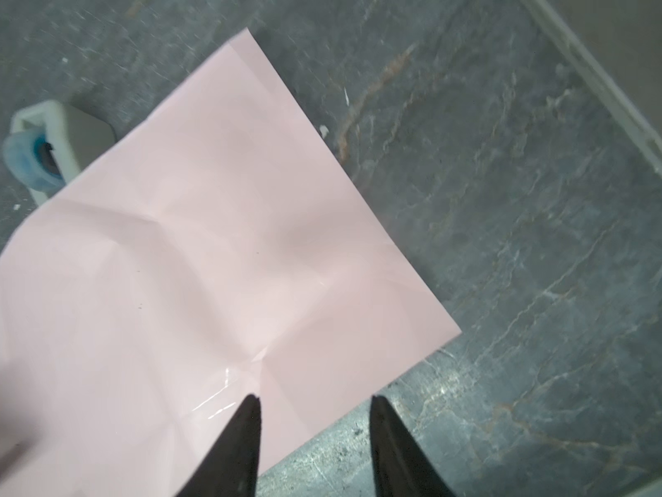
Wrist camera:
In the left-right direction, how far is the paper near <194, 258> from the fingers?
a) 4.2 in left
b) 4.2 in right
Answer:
a) 4.2 in left
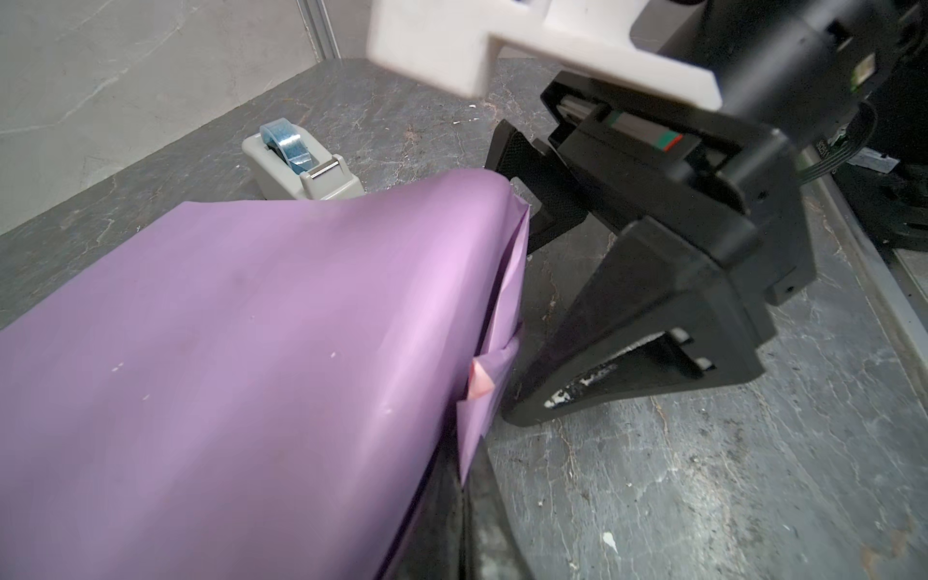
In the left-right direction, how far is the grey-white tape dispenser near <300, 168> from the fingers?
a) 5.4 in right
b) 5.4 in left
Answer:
b) 5.4 in left
